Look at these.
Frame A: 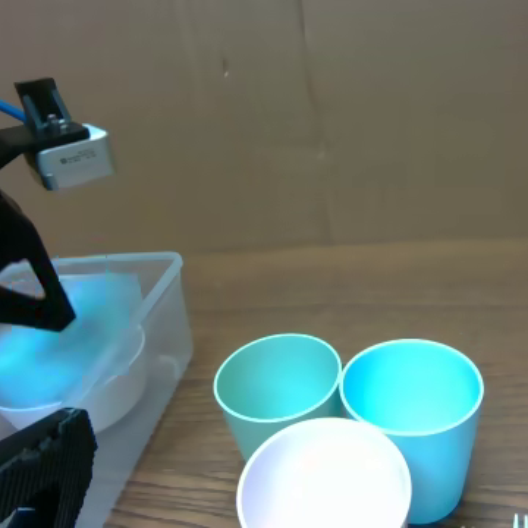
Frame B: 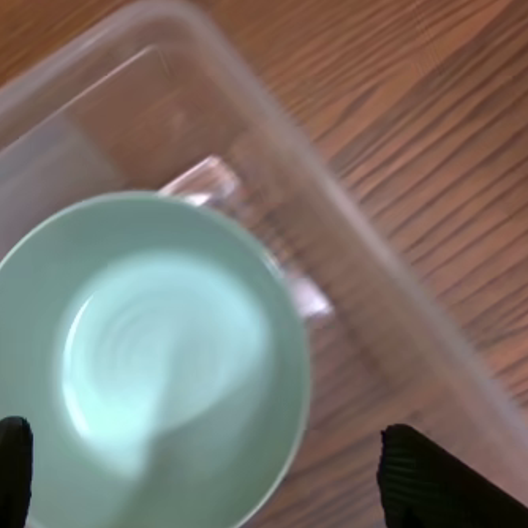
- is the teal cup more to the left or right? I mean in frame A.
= right
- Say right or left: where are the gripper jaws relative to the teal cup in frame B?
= right
